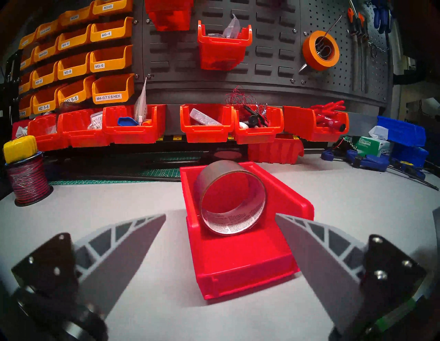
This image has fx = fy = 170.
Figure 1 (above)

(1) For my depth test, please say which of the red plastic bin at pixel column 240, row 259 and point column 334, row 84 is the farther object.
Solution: point column 334, row 84
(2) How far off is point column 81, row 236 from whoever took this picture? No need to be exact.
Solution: about 19 cm
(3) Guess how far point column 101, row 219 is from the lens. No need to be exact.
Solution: about 23 cm
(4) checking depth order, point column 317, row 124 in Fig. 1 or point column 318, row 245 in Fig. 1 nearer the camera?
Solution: point column 318, row 245 in Fig. 1
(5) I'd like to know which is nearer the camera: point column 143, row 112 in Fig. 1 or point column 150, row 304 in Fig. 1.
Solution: point column 150, row 304 in Fig. 1
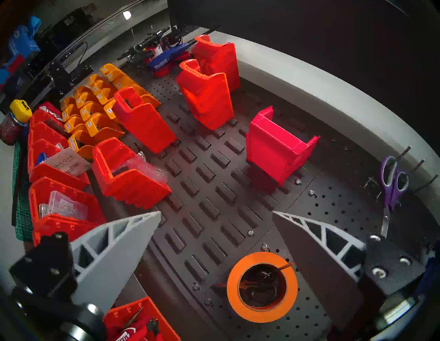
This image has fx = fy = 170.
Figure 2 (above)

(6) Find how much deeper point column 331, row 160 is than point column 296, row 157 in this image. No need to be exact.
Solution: about 12 cm
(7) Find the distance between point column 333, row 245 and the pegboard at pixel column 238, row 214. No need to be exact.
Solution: about 29 cm
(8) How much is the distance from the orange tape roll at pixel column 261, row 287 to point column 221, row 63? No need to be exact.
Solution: about 49 cm
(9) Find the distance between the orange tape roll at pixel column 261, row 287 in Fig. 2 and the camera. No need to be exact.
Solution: about 26 cm
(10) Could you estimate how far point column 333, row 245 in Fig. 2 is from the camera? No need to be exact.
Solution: about 7 cm
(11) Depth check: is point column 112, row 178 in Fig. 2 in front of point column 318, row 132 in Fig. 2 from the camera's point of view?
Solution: yep
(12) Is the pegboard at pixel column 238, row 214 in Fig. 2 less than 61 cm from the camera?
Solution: yep
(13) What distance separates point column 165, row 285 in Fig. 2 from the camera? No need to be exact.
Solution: about 32 cm
